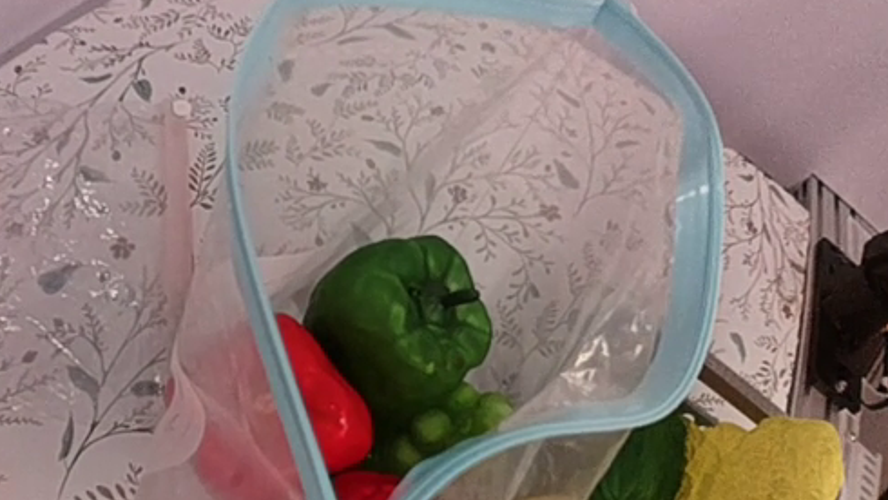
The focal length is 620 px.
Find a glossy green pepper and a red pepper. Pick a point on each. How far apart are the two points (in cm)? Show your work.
Glossy green pepper: pixel (397, 317), depth ≈ 23.3 cm
Red pepper: pixel (337, 413), depth ≈ 22.1 cm
Offset across the image ≈ 4.1 cm
Depth offset = 23.3 - 22.1 = 1.2 cm
Distance = sqrt(offset across the image^2 + depth offset^2) = sqrt(4.1^2 + 1.2^2) = 4.3 cm
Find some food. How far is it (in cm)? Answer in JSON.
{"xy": [760, 490], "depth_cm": 27.0}
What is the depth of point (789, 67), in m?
0.520
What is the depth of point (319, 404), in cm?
22.0
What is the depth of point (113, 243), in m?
0.379
